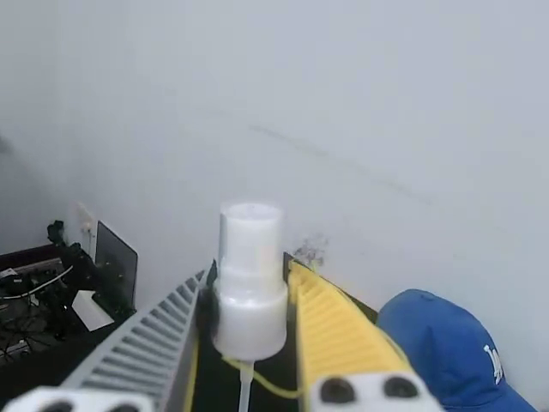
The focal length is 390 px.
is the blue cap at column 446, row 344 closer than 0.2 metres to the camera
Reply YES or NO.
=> NO
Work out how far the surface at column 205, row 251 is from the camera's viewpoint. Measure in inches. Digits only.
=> 42.5
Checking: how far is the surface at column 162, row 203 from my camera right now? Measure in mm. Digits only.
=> 1213
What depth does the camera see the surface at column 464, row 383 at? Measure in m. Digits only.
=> 0.522
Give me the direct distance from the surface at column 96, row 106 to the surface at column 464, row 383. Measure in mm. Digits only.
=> 1410
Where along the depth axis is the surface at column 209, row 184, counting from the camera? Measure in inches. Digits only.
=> 40.4
